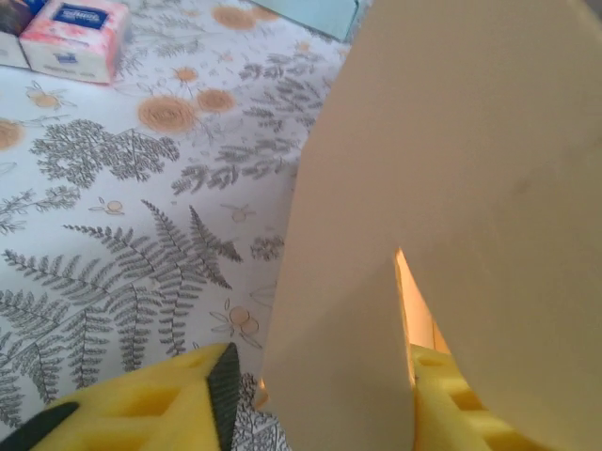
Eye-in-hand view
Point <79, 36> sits 25.3 centimetres from the camera.
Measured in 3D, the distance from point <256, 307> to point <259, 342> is 1.9 centimetres.
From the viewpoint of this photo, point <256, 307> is 20.3 centimetres away.
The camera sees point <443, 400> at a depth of 6.2 centimetres.
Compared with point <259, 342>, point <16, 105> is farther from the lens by 4.6 centimetres.
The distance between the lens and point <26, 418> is 14.9 centimetres.
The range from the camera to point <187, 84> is 29.8 centimetres.
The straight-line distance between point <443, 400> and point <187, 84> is 30.2 centimetres.
